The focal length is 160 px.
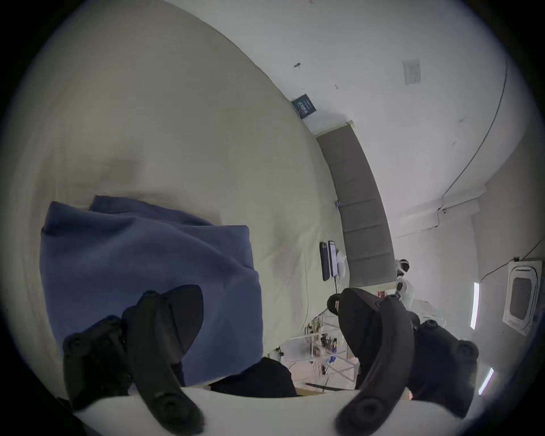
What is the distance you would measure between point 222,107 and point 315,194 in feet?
1.608

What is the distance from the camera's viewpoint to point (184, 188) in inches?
7.59

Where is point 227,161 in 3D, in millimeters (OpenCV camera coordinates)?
(-83, -104, 276)

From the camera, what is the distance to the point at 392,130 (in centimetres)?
110.5

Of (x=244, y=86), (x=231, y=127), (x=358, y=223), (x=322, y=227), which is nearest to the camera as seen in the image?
(x=231, y=127)

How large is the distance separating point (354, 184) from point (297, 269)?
0.753m

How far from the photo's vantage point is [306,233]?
0.500 metres

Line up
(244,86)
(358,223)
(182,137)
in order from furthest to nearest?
(358,223) > (244,86) > (182,137)

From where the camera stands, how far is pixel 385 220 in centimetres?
77.1

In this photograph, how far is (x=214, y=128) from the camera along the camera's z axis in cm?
26.3

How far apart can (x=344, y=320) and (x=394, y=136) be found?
182.7 cm

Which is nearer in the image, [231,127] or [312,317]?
[231,127]

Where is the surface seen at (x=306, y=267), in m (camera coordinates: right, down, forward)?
(0.096, 0.141, 0.446)

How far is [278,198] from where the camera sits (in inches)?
15.74

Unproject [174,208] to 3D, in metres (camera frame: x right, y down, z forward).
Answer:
(-0.123, -0.013, 0.176)

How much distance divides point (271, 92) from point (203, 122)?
0.570 m

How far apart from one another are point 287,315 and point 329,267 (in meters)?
0.387

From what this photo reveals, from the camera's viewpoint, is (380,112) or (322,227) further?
(380,112)

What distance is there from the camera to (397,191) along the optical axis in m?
2.309

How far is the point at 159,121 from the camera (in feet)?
0.549

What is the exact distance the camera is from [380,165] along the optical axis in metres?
1.667

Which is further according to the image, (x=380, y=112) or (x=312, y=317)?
(x=380, y=112)

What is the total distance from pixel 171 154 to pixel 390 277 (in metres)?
1.011
